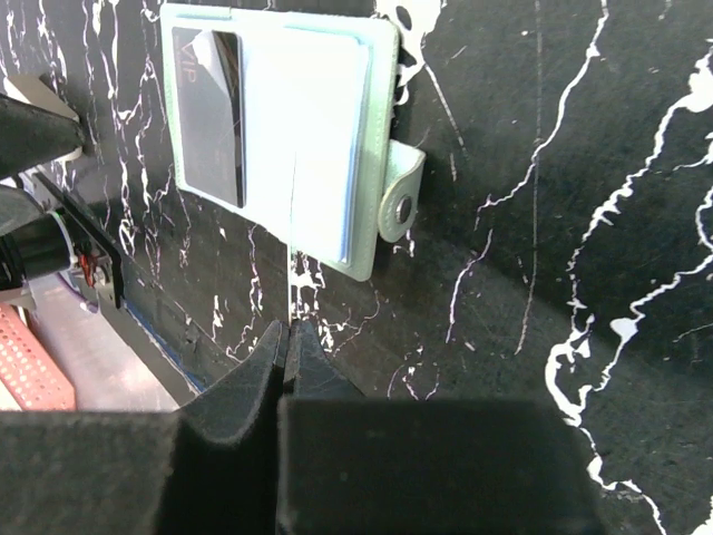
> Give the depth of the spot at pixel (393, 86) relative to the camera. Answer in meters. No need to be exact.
0.18
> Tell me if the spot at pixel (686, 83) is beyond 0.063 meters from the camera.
yes
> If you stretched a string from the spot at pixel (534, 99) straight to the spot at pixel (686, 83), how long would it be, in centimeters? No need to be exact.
4
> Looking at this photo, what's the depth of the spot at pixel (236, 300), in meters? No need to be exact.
0.31
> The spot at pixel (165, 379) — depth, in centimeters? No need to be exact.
44
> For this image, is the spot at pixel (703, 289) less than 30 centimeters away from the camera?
yes
